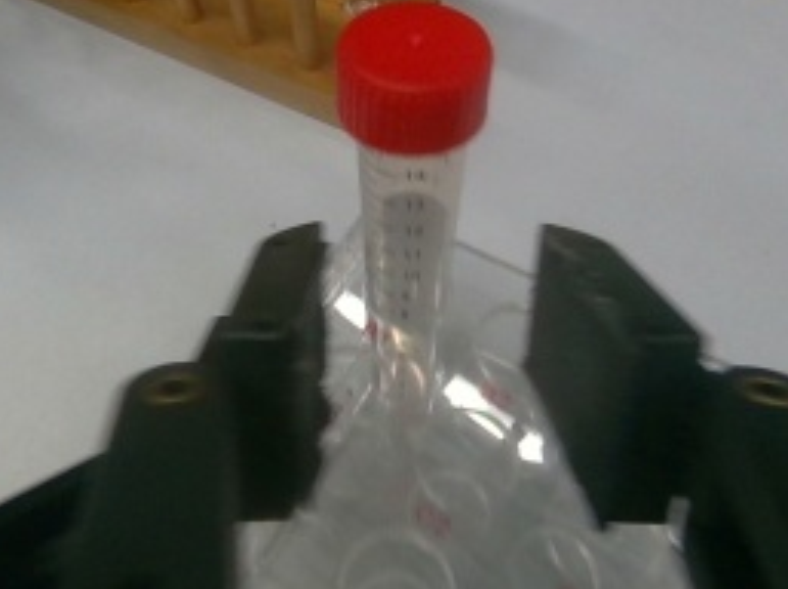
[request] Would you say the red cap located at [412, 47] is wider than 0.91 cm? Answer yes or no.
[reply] Yes.
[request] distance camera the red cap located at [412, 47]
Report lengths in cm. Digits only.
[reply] 8.6
